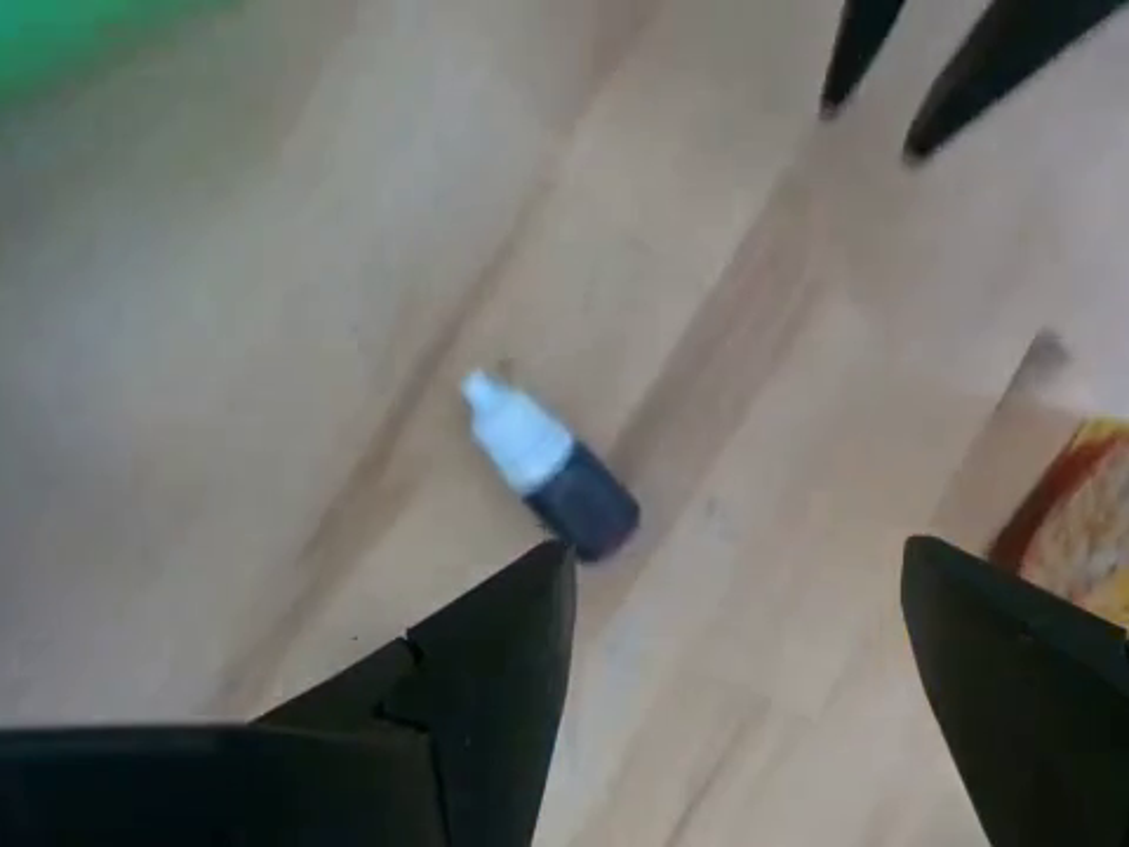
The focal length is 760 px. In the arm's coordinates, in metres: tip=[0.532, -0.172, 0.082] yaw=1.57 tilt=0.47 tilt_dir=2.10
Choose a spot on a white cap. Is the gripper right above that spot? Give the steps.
White cap: at (546, 474)
Where the gripper would land: (595, 487)
Error right in the image ≈ -0.011 m
Error up in the image ≈ 0.003 m
Image right, in the arm's axes = (cos(yaw), sin(yaw)) = (cos(1.57), sin(1.57)) = (0.001, 1.000)
Image up, in the arm's axes = (-sin(yaw), cos(yaw)) = (-1.000, 0.001)
Move = error right × image right + error up × image up = -0.011 × (0.001, 1.000) + 0.003 × (-1.000, 0.001) = (-0.003, -0.011) m
Goal = tip + move = (0.532, -0.172) + (-0.003, -0.011) = (0.529, -0.183) m
Length of the move = √((-0.003)² + (-0.011)²) = 0.011 m
Lined up (within 0.02 m)? 0.011 < 0.02, so yes
